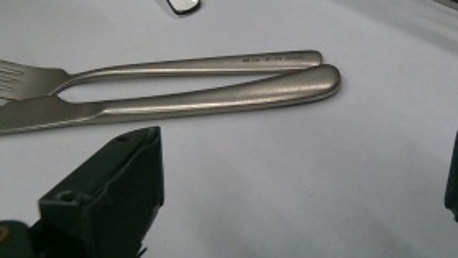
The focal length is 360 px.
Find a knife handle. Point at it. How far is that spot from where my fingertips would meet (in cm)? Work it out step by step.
Where the fingertips would meet: at (297, 139), depth ≈ 11.2 cm
Knife handle: at (306, 86), depth ≈ 15.7 cm
Forward = object depth − fingertip depth = 15.7 − 11.2 = 4.5 cm
Right of the fingertips ≈ 0.7 cm
Down from the fingertips ≈ -2.1 cm
Total distance = √(forward² + right² + down²) = √(4.5² + 0.7² + (-2.1)²) = 5.0 cm
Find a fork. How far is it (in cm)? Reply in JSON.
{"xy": [13, 81], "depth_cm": 18.5}
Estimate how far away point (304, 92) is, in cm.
15.6
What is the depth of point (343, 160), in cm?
13.7
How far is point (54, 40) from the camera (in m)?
0.208
